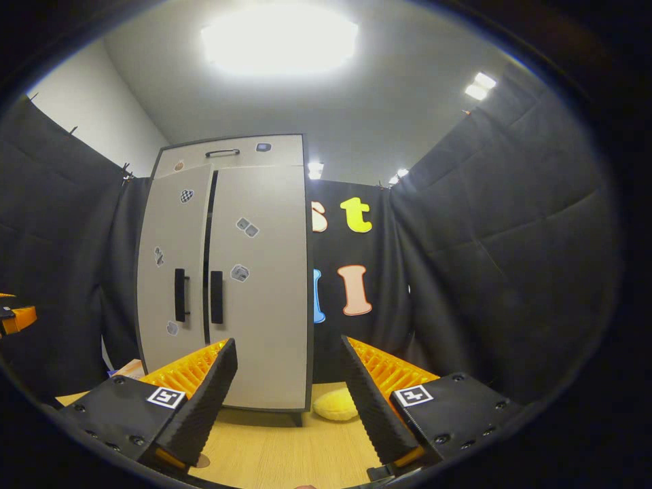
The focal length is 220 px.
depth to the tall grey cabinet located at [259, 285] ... 0.47 m
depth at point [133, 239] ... 0.88 m
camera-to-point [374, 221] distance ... 1.37 m
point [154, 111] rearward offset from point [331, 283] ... 0.35 m
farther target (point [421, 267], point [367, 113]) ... Point [367, 113]
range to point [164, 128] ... 1.84 m
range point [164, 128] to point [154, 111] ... 0.38 m
